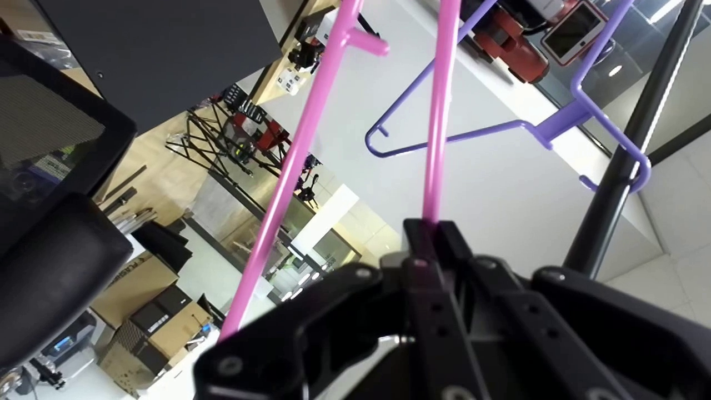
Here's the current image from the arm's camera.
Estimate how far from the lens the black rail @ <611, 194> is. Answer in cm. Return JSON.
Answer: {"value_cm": 33}
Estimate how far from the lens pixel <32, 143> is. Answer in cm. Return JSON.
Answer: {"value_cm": 64}
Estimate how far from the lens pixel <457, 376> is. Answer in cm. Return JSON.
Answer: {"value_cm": 7}
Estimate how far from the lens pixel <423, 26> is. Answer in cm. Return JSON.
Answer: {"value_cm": 202}
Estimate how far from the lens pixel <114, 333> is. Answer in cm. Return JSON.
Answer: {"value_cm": 326}
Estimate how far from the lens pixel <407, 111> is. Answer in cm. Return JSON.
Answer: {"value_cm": 222}
